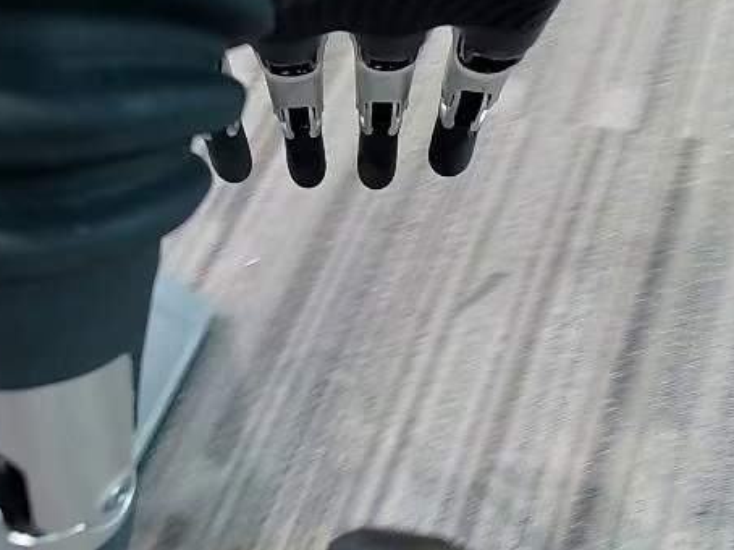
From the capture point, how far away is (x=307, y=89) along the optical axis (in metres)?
0.161

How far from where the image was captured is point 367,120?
15.7 centimetres

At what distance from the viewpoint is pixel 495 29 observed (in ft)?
0.305

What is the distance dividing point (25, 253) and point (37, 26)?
0.068ft

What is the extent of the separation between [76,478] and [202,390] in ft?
1.271

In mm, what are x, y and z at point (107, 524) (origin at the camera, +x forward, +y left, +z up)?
(68, 36, -35)

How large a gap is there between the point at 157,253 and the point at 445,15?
64 millimetres

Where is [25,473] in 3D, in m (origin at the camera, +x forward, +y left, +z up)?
(0.059, 0.042, -0.024)

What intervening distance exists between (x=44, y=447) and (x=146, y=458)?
0.410 meters

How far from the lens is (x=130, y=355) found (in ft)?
0.205

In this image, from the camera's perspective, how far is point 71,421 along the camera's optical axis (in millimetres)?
59

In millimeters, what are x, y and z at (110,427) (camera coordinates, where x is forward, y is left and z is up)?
(63, 33, -20)

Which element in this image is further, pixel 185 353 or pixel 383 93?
pixel 185 353

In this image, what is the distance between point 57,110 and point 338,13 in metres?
0.056

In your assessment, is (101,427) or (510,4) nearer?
(101,427)

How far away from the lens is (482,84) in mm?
135

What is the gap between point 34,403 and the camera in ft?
0.185

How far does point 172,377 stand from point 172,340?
0.032 m

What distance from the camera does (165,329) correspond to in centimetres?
42.3

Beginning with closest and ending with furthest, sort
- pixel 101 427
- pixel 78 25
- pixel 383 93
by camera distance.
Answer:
pixel 78 25 → pixel 101 427 → pixel 383 93

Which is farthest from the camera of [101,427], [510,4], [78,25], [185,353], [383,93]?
[185,353]

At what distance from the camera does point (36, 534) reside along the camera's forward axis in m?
0.062

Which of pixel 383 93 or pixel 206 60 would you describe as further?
pixel 383 93
